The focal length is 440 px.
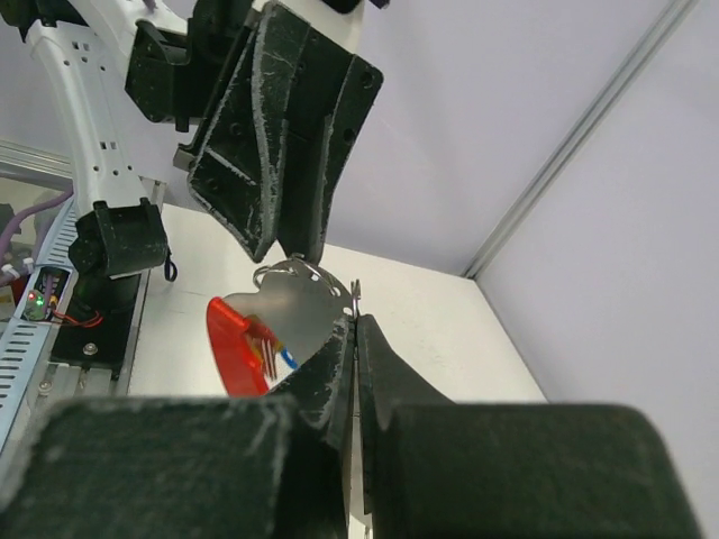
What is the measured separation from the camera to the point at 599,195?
839mm

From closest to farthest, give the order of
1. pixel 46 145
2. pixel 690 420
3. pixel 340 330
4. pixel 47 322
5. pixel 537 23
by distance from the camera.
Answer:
pixel 340 330, pixel 47 322, pixel 690 420, pixel 46 145, pixel 537 23

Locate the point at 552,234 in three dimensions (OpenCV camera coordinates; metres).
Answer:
(0.403, -0.081, 0.920)

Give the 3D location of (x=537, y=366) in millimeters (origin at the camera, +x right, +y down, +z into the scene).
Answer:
(358, 191, 885)

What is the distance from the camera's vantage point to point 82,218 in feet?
1.470

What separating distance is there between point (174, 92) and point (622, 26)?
822 millimetres

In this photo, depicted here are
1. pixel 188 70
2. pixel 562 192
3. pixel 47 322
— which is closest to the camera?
pixel 188 70

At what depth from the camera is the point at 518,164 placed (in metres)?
0.927

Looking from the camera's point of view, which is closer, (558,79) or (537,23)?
(537,23)

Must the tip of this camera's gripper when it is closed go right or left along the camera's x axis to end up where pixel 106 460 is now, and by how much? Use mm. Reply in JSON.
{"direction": "left", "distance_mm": 17}

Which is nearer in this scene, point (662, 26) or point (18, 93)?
point (18, 93)

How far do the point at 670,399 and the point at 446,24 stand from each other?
2.261 ft

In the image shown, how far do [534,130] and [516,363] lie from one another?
47.0 cm

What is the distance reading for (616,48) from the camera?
31.42 inches

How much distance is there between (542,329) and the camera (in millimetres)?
893

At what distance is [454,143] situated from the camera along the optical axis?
86.1 centimetres

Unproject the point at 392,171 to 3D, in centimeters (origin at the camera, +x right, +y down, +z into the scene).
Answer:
(6.3, -20.3, 87.5)

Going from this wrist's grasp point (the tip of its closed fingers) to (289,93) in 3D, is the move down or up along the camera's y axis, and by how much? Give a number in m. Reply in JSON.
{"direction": "up", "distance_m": 0.102}

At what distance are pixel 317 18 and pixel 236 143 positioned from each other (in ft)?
0.254

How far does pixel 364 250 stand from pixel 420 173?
0.218 metres

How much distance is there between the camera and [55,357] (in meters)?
0.459

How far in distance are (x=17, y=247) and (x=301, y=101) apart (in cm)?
54.7

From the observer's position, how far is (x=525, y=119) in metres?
0.857

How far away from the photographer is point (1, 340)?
45.5cm

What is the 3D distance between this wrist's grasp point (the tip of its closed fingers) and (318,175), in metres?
0.085

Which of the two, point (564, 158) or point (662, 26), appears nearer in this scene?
point (662, 26)

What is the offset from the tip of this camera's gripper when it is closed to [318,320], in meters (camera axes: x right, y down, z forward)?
(-0.013, -0.001, 0.002)
